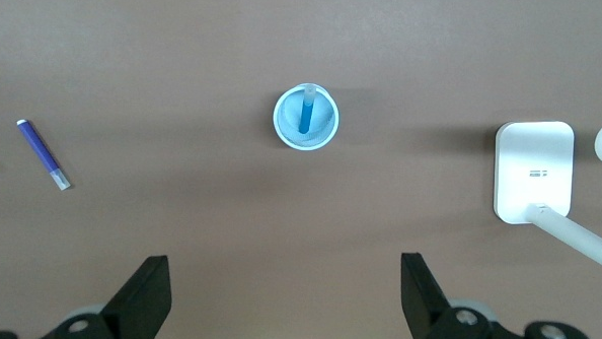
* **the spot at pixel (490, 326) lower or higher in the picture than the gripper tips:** lower
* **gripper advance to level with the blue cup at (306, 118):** 0.448 metres
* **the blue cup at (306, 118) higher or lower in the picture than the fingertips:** higher
